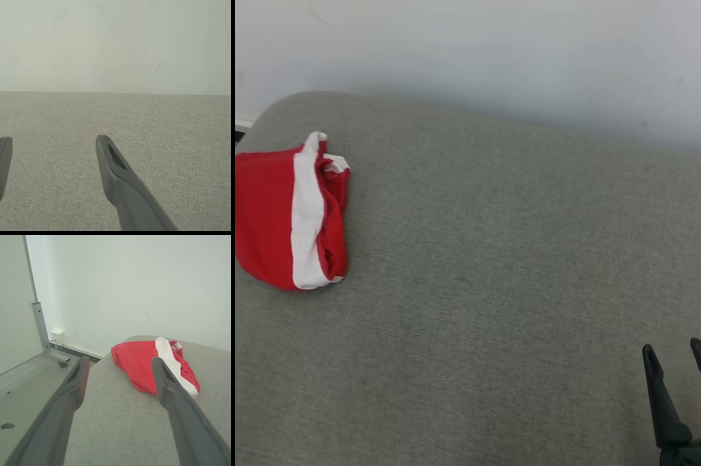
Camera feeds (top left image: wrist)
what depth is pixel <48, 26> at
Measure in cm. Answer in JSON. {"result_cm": 58.8}
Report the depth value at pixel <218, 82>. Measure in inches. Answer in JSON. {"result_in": 21.9}
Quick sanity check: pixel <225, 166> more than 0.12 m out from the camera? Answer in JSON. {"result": true}
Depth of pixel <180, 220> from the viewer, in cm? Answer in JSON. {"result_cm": 17.6}
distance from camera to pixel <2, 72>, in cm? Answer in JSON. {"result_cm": 69.8}
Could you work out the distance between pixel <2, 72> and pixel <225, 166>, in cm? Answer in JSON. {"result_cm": 72.1}
